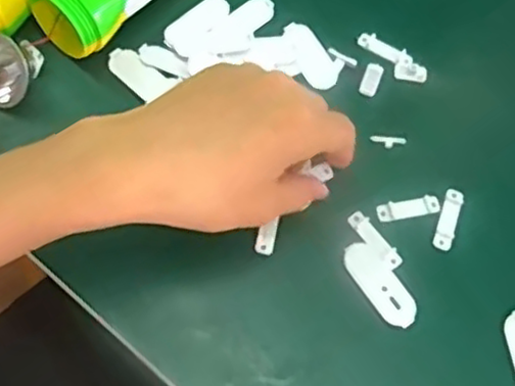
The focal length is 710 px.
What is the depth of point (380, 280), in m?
0.380
